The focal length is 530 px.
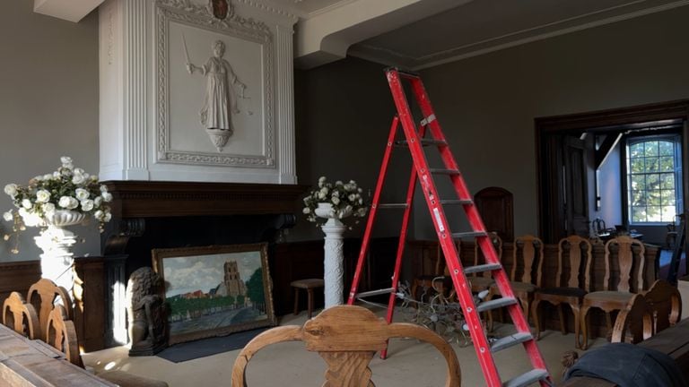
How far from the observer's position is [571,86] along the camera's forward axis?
691 centimetres

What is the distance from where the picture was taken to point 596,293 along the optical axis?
490 cm

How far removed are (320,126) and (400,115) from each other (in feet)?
11.3

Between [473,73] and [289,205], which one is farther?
[473,73]

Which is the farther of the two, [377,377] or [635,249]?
[635,249]

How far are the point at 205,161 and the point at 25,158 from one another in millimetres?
1569

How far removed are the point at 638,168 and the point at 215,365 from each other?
10800 mm

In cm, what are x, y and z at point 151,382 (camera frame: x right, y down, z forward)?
(-101, 99, 277)

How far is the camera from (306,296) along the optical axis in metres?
6.76

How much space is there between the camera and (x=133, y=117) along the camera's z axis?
15.8ft

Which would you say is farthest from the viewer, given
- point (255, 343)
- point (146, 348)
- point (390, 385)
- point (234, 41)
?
point (234, 41)

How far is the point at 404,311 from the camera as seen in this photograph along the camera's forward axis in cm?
645

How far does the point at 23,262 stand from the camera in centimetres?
454

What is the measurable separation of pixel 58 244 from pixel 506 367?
369 centimetres

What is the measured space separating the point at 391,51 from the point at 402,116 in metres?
4.25

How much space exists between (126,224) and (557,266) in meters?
4.39

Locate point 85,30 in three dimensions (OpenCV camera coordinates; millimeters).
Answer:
(-2509, -1587, 5145)

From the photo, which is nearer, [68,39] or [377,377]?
[377,377]

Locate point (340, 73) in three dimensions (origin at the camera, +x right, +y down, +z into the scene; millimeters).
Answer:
(-57, -1686, 7473)

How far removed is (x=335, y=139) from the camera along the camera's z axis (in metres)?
7.40

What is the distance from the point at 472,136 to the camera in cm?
793

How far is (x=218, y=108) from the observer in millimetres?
5387

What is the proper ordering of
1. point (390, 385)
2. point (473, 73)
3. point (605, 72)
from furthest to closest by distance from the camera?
point (473, 73) → point (605, 72) → point (390, 385)
